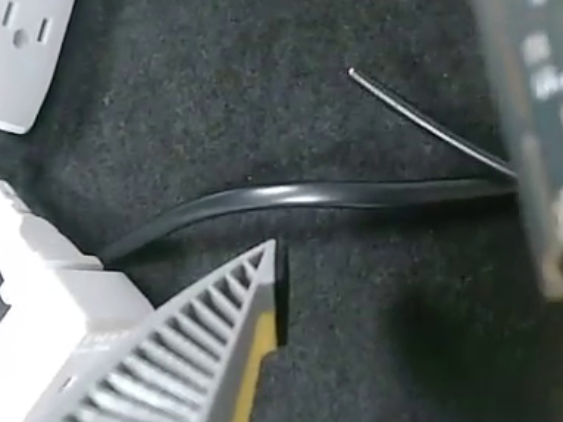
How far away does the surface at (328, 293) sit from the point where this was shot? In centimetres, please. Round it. 16cm
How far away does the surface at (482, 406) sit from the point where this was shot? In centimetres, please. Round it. 14cm
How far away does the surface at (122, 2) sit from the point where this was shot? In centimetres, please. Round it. 20cm
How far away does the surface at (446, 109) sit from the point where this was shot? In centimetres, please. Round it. 15cm
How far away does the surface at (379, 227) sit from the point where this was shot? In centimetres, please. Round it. 15cm
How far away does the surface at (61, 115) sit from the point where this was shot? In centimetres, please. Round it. 20cm
